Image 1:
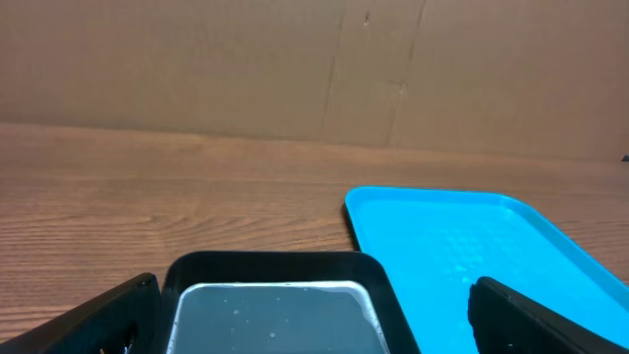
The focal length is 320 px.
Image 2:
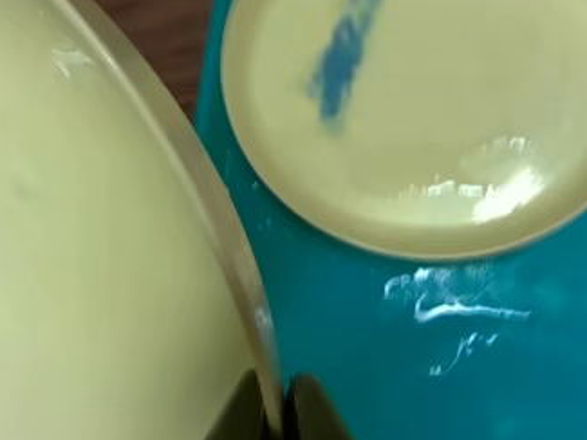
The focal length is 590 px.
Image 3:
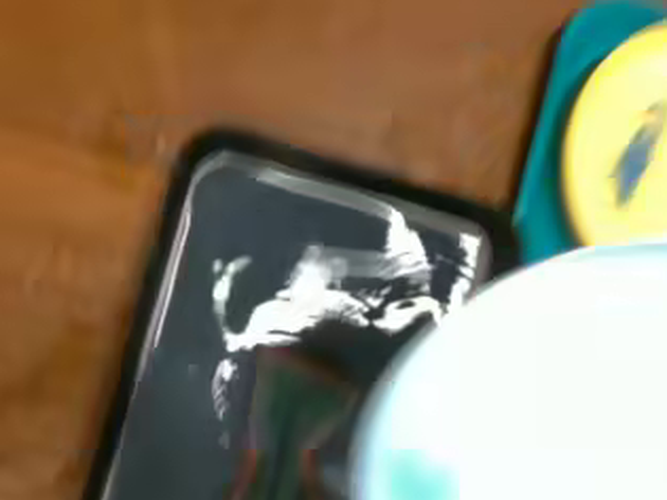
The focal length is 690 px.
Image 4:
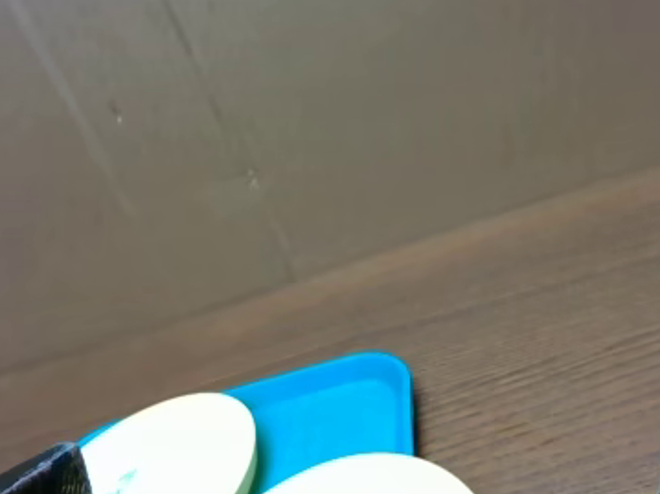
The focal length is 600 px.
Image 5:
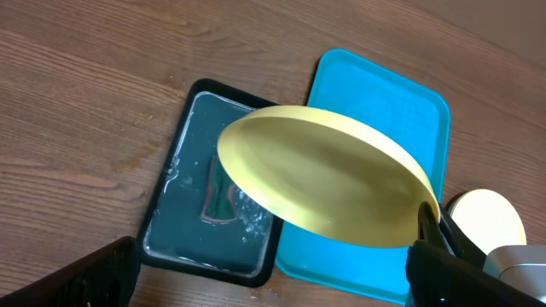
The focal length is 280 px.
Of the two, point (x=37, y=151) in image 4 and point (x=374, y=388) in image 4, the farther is point (x=37, y=151) in image 4.
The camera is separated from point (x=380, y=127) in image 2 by 26.7cm.
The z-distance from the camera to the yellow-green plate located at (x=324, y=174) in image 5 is 24.7cm.
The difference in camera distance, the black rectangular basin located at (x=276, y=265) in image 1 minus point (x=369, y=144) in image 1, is -37.2cm.
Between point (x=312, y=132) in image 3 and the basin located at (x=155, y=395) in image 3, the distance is 16.8cm.
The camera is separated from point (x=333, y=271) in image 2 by 26.1cm.
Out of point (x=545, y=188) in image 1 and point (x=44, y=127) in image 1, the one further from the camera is point (x=545, y=188) in image 1.
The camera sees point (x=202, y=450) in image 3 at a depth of 35.2cm.
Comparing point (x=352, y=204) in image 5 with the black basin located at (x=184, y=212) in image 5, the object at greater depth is the black basin located at (x=184, y=212) in image 5.
